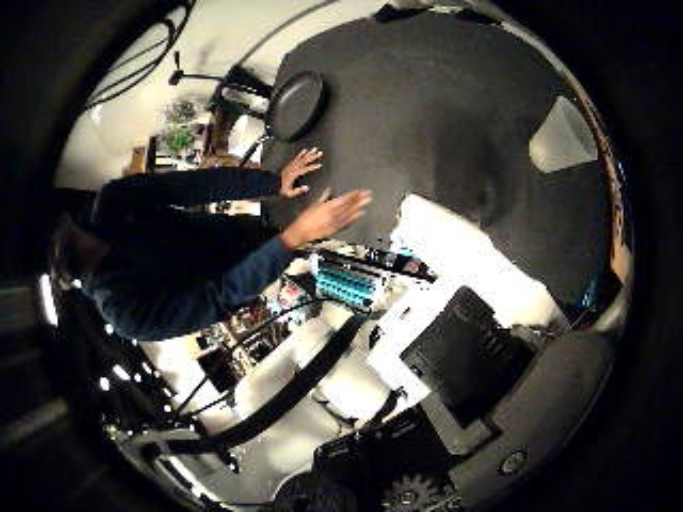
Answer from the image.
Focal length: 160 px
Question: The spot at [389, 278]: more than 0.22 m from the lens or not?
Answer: yes

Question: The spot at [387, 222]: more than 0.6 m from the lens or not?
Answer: no

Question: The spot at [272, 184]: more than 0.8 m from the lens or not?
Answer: no

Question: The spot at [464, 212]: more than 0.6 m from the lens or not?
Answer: no

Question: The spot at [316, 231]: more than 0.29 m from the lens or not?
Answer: yes

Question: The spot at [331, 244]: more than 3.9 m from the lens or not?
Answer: no

